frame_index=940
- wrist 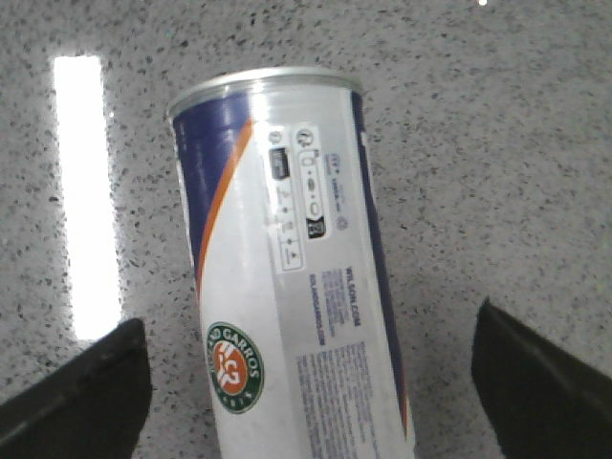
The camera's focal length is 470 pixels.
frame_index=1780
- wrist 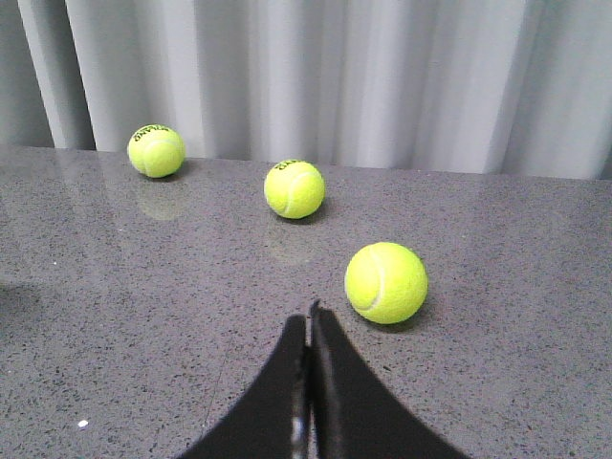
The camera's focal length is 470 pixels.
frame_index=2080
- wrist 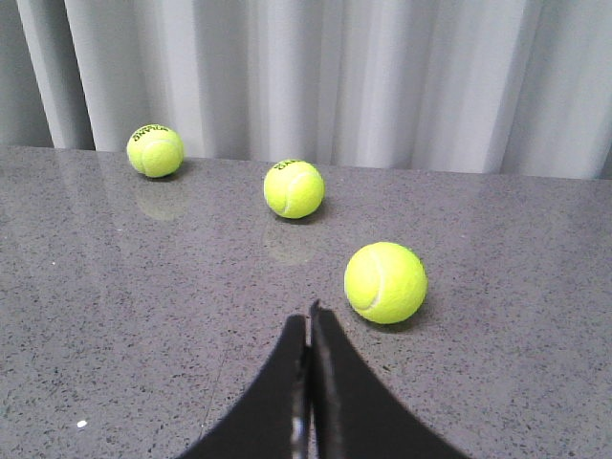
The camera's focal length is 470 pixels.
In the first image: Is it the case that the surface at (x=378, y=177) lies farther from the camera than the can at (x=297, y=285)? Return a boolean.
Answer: True
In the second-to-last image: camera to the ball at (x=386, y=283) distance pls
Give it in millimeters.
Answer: 365 millimetres
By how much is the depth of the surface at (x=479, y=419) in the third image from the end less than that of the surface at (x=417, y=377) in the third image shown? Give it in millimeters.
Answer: 112 millimetres
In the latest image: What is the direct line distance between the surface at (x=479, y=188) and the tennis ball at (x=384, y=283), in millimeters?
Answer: 318 millimetres
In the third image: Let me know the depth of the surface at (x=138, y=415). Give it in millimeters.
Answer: 317 millimetres
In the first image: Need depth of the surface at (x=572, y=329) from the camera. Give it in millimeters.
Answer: 253 millimetres
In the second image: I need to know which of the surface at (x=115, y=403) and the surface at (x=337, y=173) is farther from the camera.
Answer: The surface at (x=337, y=173)
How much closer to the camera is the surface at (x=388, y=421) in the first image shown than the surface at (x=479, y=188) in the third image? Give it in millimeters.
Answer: 460 millimetres
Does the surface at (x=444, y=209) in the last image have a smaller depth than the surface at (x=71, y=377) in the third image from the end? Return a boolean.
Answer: False
